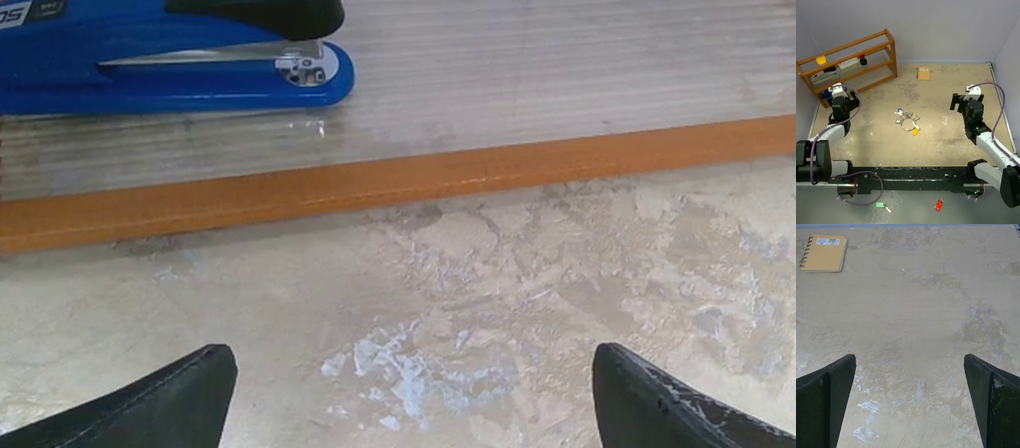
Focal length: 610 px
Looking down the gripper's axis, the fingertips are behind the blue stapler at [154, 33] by 0.147 m.
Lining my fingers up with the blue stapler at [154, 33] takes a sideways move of 0.106 m to the left.
